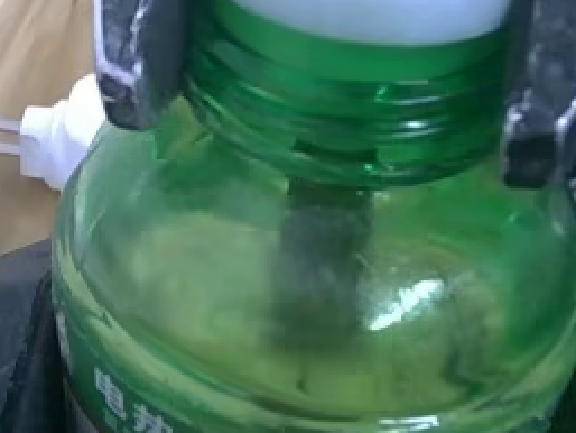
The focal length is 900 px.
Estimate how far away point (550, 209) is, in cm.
6.6
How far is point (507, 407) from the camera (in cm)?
6.3
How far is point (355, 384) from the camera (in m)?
0.06
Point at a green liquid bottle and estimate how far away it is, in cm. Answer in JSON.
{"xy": [326, 328], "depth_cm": 6.0}
